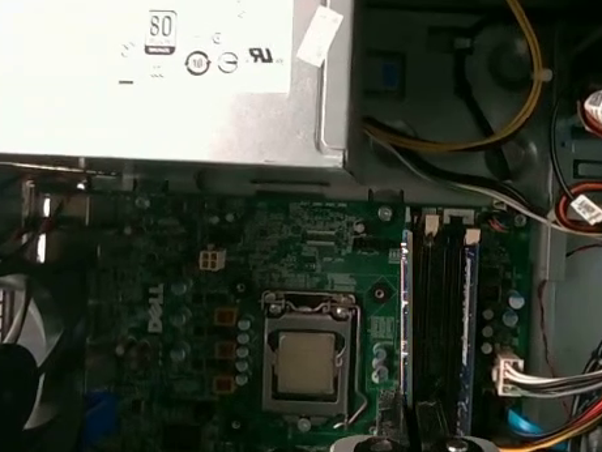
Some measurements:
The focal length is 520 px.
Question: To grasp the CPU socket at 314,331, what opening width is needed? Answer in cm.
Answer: About 4.9 centimeters.

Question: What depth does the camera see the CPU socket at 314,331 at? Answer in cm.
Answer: Its depth is about 27.4 centimeters.

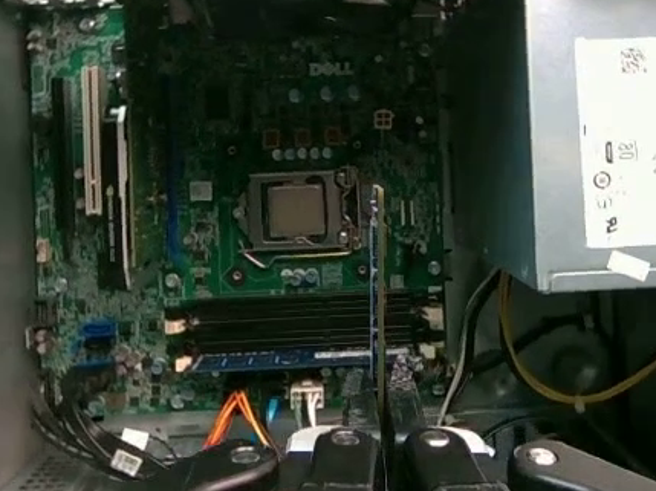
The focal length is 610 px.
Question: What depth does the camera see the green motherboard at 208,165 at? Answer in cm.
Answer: Its depth is about 36.3 centimeters.

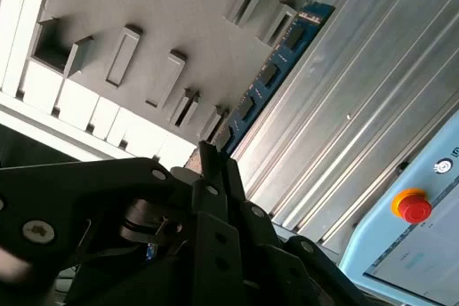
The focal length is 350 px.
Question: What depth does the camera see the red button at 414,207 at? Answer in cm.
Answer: Its depth is about 35.9 centimeters.

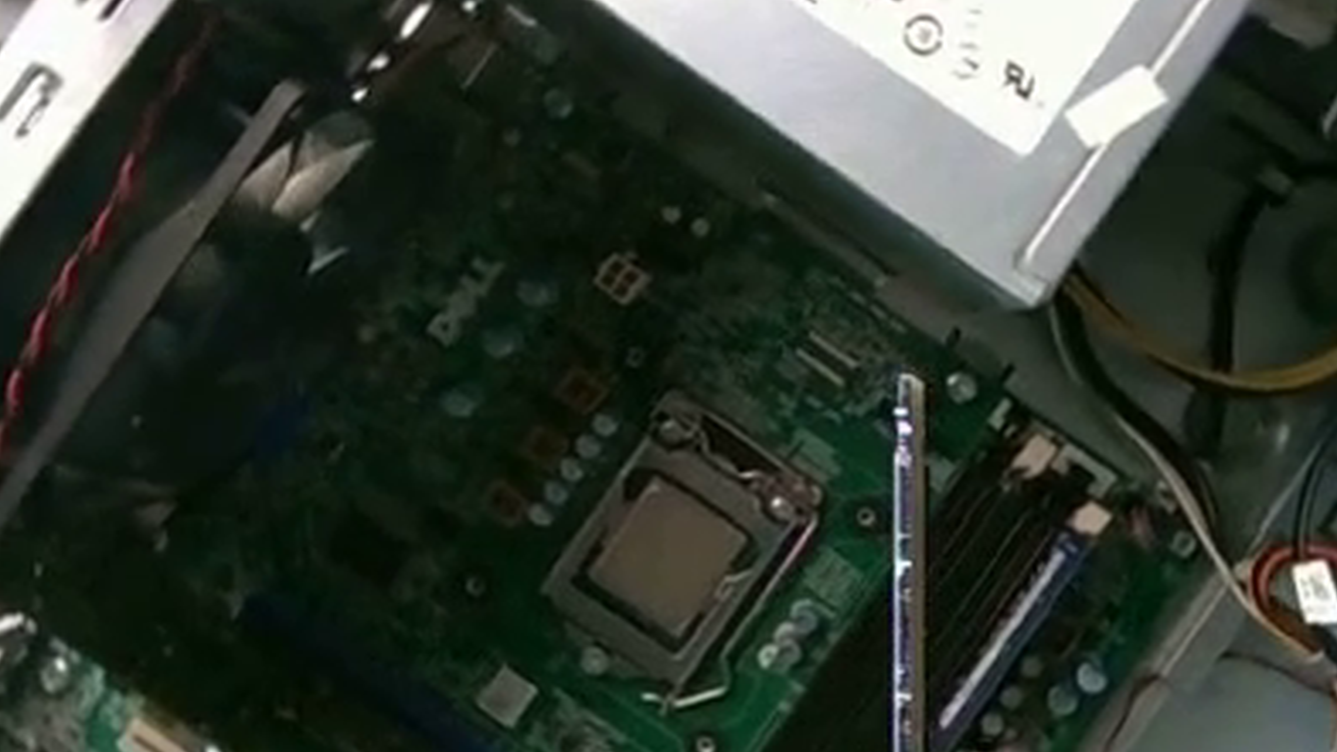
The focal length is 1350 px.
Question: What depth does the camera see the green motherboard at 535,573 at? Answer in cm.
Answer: Its depth is about 35.9 centimeters.

